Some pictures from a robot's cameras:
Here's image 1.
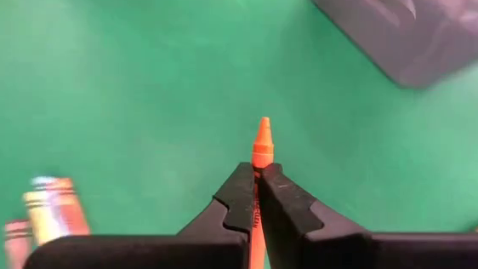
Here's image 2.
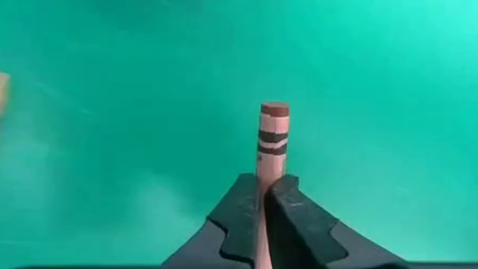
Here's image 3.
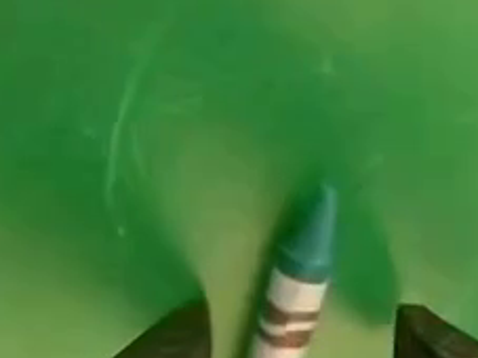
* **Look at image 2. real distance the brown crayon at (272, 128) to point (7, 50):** 12.6 centimetres
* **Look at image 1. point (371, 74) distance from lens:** 19.9 centimetres
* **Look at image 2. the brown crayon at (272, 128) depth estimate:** 9.8 centimetres
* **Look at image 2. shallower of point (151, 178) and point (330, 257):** point (330, 257)
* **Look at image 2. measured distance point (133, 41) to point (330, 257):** 13.1 centimetres
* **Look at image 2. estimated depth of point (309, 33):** 16.7 centimetres
